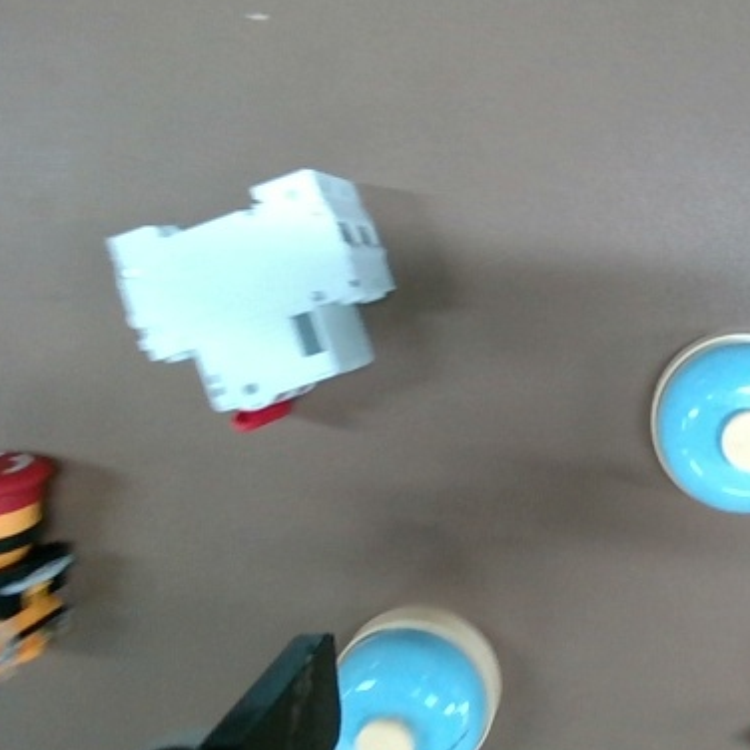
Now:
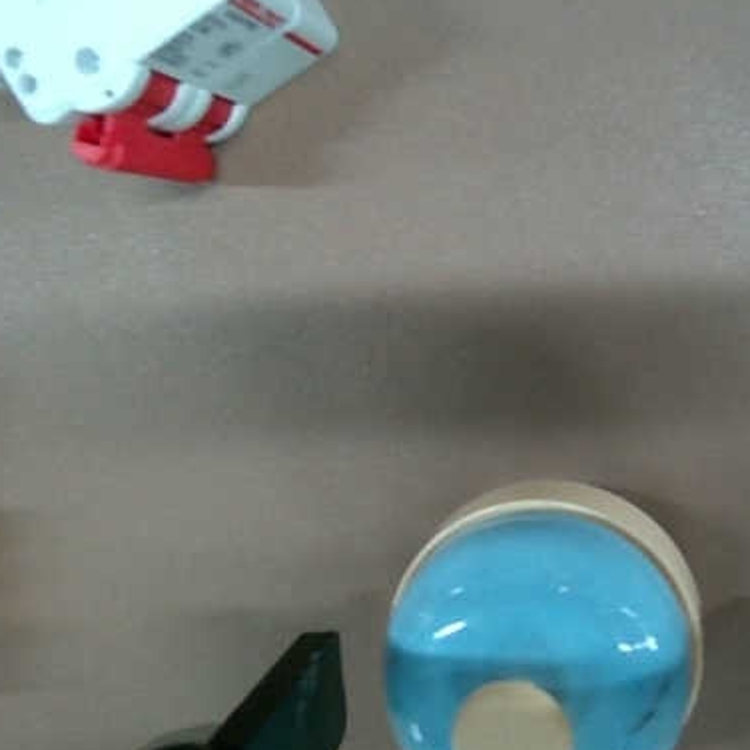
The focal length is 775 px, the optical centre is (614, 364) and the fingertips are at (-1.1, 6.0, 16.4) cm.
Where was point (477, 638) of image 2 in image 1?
[378, 692]
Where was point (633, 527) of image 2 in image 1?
[470, 647]
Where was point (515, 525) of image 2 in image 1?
[409, 635]
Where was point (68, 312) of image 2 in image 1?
[207, 485]
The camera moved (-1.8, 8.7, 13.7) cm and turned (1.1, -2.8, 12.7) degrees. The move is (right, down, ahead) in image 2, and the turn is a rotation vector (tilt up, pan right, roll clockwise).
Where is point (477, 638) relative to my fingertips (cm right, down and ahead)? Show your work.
Match in image 1: (378, 692)
Lens distortion: small
With the camera's turn undone = (378, 692) rotated by (-1.1, 2.8, -12.7) degrees = (495, 746)
Parallax in y = 746 − 638 = 108 px
Pixels from centre = 746 − 364 = 382 px
Depth = (focal length × move down − pixels from centre × move ahead) / parallax = (775 × 8.7 − 382 × 13.7) / 108 = (6742.5 − 5233.4) / 108 = 1509.1 / 108 = 14.0 cm
Right of the camera = (x − centre x) × depth / focal length = (477 − 614) × 14.0 / 775 = -2.5 cm
Down from the camera = (y − centre y) × depth / focal length = (638 − 364) × 14.0 / 775 = 4.9 cm
Offset = (right, down, depth) − fingertips = (-2.5, 4.9, 14.0) − (-1.1, 6.0, 16.4) = (-1.4, -1.1, -2.4) cm
If I closed now, would that point be between the fingertips? maybe
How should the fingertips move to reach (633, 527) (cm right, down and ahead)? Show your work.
Match in image 1: (470, 647)
Lens distortion: small
With the camera's turn undone = (470, 647) rotated by (-1.1, 2.8, -12.7) degrees = (575, 683)
Parallax in y = 683 − 527 = 156 px
Pixels from centre = 683 − 364 = 319 px
Depth = (focal length × move down − pixels from centre × move ahead) / parallax = (775 × 8.7 − 319 × 13.7) / 156 = (6742.5 − 4370.3) / 156 = 2372.2 / 156 = 15.2 cm
Right of the camera = (x − centre x) × depth / focal length = (633 − 614) × 15.2 / 775 = 0.4 cm
Down from the camera = (y − centre y) × depth / focal length = (527 − 364) × 15.2 / 775 = 3.2 cm
Offset = (right, down, depth) − fingertips = (0.4, 3.2, 15.2) − (-1.1, 6.0, 16.4) = (1.5, -2.8, -1.2) cm
If I closed now, would that point be between the fingertips? no
